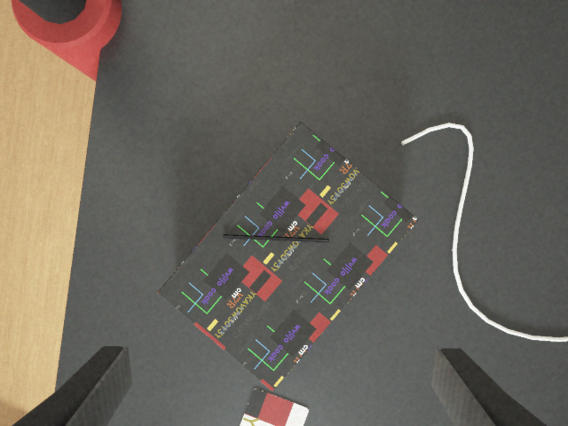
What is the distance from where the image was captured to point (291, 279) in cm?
25.7

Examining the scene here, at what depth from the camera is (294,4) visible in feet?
0.990

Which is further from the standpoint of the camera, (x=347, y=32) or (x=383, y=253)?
(x=347, y=32)

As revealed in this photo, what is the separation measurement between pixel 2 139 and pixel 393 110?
1547 millimetres

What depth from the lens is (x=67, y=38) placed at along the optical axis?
0.286 m

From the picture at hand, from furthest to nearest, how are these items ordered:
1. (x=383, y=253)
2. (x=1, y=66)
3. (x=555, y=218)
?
(x=1, y=66)
(x=555, y=218)
(x=383, y=253)

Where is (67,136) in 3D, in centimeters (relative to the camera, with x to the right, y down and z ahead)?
(-83.4, -29.5, 126.7)

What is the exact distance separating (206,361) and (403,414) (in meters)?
0.186

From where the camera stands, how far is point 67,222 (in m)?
1.267

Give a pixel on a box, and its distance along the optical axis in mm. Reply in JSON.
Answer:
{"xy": [286, 278], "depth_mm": 257}

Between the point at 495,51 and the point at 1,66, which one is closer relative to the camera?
the point at 495,51

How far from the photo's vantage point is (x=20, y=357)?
4.171 ft

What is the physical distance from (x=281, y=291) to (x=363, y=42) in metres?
0.233

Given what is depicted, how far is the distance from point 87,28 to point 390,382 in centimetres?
41.2

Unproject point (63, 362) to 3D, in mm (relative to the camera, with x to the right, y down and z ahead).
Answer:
(-205, 139, 307)

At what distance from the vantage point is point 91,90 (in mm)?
1265

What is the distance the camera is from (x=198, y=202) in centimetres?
30.4

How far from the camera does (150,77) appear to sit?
0.305m
